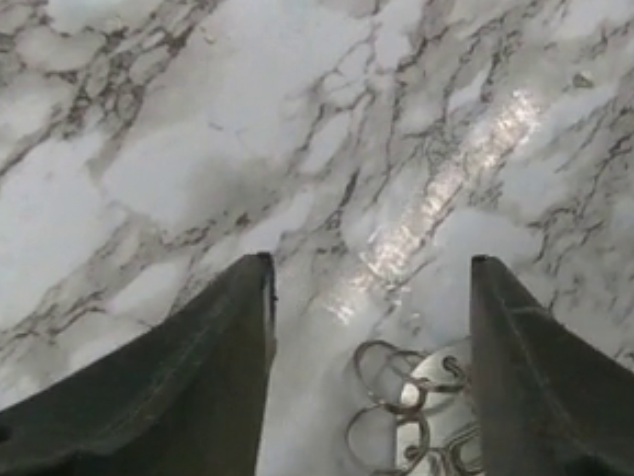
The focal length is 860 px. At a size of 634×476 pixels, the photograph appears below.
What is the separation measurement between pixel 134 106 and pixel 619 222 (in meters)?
0.153

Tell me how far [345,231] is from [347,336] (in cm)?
3.1

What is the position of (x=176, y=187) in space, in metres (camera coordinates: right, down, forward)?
(-0.040, -0.015, 0.257)

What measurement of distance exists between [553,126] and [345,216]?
0.242 feet

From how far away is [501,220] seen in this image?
0.847ft

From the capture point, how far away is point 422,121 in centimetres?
26.6

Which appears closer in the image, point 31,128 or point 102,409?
point 102,409

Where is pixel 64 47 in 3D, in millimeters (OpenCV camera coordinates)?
(-76, -59, 267)

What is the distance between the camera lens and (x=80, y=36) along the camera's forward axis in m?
0.268

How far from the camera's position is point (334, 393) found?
0.796ft

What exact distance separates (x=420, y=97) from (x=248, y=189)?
0.201ft

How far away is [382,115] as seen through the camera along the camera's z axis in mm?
266

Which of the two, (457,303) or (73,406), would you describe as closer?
(73,406)

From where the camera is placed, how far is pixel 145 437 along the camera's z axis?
0.259 feet

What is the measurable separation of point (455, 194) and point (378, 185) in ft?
0.078

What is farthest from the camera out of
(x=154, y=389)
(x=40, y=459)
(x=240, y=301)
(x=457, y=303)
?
(x=457, y=303)

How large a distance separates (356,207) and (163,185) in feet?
0.186

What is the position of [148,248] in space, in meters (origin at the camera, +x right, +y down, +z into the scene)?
(-0.047, 0.003, 0.251)

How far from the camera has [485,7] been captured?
278mm

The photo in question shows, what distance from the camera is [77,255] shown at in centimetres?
25.0

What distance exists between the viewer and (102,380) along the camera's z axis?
9.5 centimetres

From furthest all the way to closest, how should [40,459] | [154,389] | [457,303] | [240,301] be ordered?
[457,303], [240,301], [154,389], [40,459]

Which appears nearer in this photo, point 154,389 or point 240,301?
point 154,389
